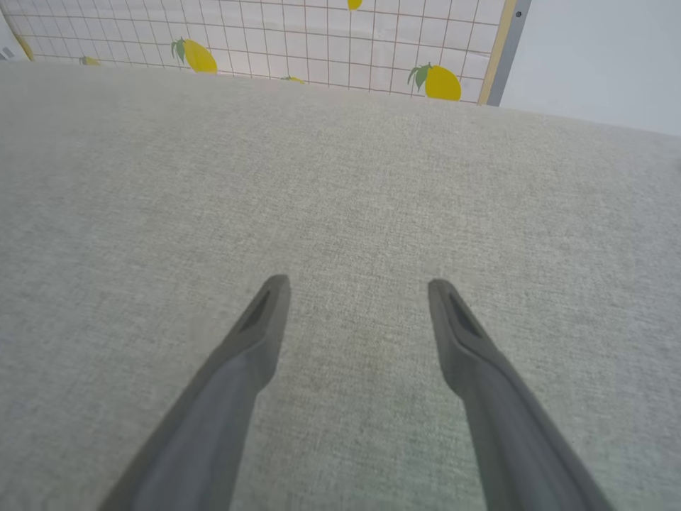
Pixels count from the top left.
**Question:** Which sits further from the lens, pixel (x=208, y=420) or the white grid-patterned covering near (x=317, y=42)?
1) the white grid-patterned covering near (x=317, y=42)
2) pixel (x=208, y=420)
**Answer:** 1

**Question:** Estimate the depth separation of pixel (x=186, y=35) relative to pixel (x=332, y=488).
1) 212 mm
2) 388 mm
3) 709 mm
4) 1297 mm
**Answer:** 3

**Question:** Is pixel (x=674, y=400) further back in the scene than pixel (x=668, y=167)?
1) No
2) Yes
**Answer:** 1

**Question:** distance from camera to pixel (x=528, y=30)?
1) 1175 mm
2) 2798 mm
3) 761 mm
4) 1813 mm
**Answer:** 3

**Question:** i need the depth for pixel (x=115, y=228)
1) 675 mm
2) 339 mm
3) 170 mm
**Answer:** 3

**Question:** What is the Euclidean distance between pixel (x=208, y=420) and pixel (x=332, y=488)?
1) 559 mm
2) 56 mm
3) 121 mm
4) 260 mm
**Answer:** 2

